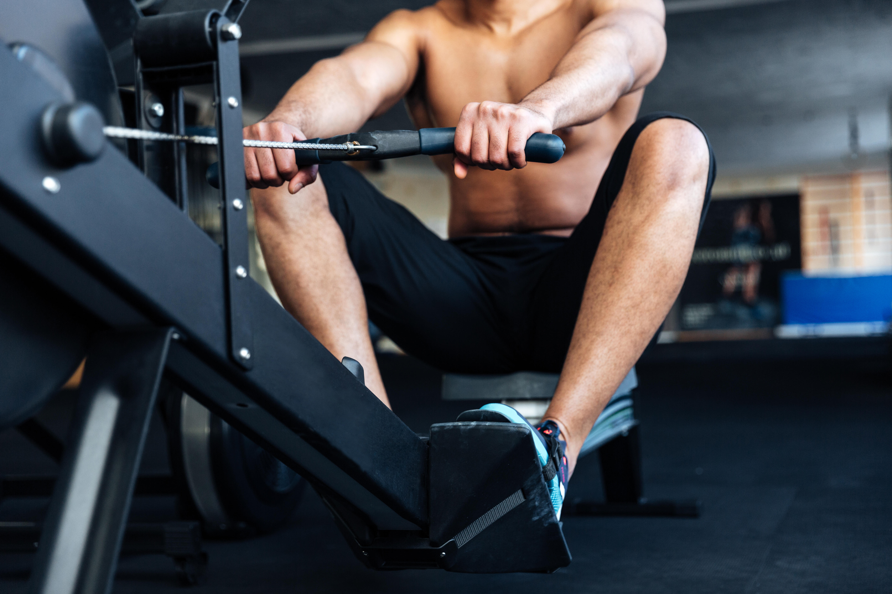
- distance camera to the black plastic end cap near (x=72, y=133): 0.97 m
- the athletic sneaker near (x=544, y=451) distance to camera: 1.38 m
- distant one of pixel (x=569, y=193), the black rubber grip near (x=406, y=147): pixel (x=569, y=193)
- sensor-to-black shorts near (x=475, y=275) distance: 1.85 m
